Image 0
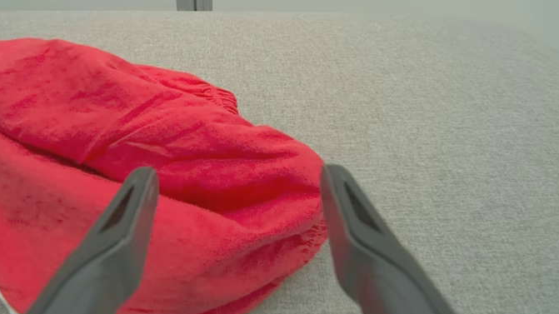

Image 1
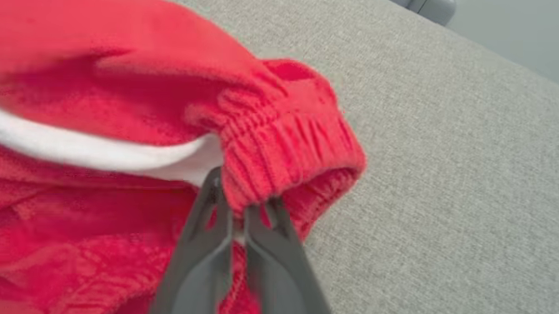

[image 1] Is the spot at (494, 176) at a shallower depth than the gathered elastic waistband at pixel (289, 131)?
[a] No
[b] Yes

[a]

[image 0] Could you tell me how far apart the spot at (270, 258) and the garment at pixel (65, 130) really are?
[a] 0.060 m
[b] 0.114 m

[b]

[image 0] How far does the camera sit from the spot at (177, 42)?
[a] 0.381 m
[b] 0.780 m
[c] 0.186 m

[a]

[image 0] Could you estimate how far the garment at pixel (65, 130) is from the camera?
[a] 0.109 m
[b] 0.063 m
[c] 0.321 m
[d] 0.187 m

[d]

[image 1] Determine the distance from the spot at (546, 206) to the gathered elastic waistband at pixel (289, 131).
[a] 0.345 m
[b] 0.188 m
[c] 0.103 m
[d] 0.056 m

[b]

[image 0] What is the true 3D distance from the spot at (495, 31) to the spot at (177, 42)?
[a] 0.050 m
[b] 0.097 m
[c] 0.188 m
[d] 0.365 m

[d]

